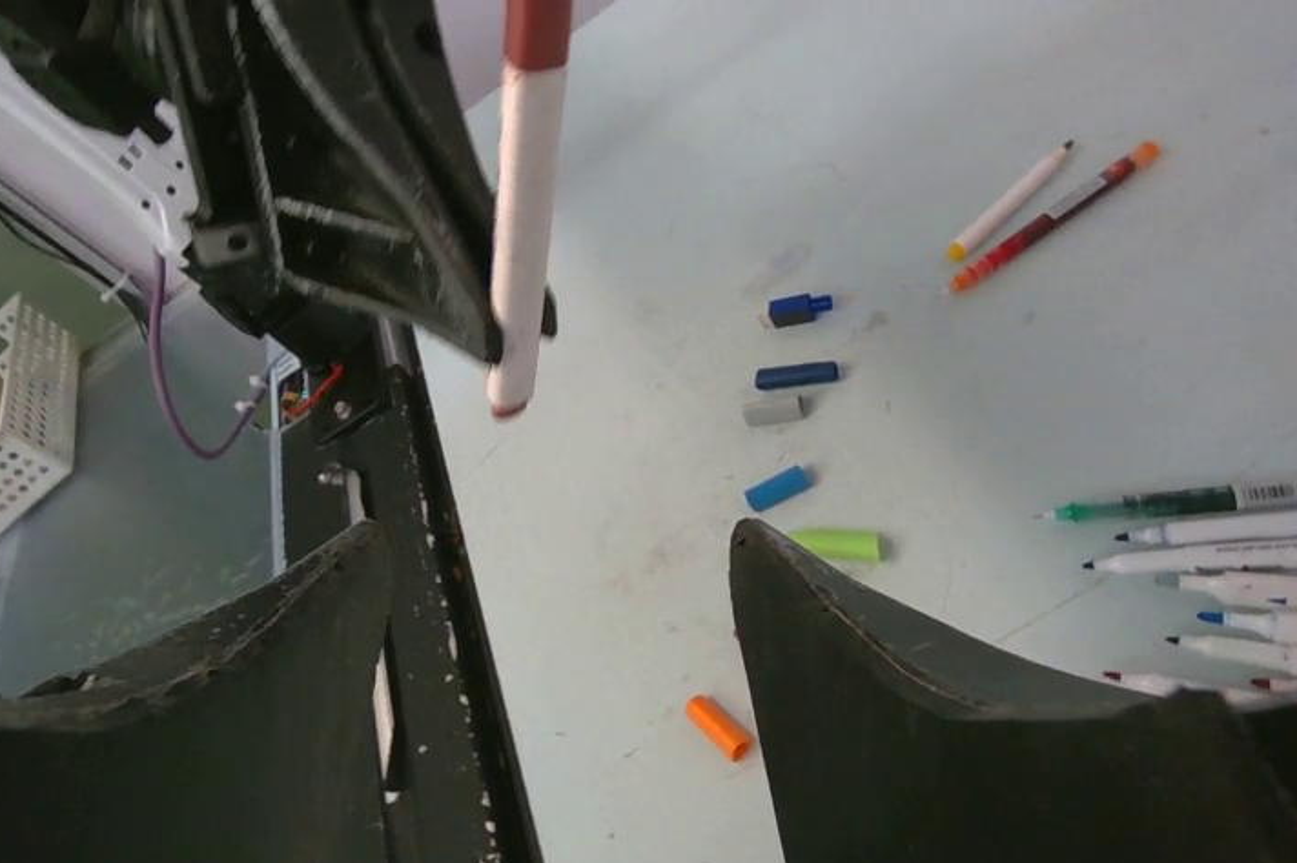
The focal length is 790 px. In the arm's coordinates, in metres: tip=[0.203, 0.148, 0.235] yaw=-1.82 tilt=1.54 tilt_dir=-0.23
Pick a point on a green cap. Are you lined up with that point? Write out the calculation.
Green cap: at (847, 541)
Going straight down, the gripper lands at: (839, 787)
Error right in the image ≈ 0.027 m
Error up in the image ≈ 0.099 m
Image right, in the arm's axes = (cos(yaw), sin(yaw)) = (cos(-1.82), sin(-1.82)) = (-0.247, -0.969)
Image up, in the arm's axes = (-sin(yaw), cos(yaw)) = (0.969, -0.247)
Move = error right · image right + error up · image up = 0.027 · (-0.247, -0.969) + 0.099 · (0.969, -0.247) = (0.089, -0.051) m
Goal = tip + move = (0.203, 0.148) + (0.089, -0.051) = (0.292, 0.097) m
Length of the move = √(0.089² + (-0.051)²) = 0.103 m
Lined up (within 0.02 m)? 0.103 ≥ 0.02, so no
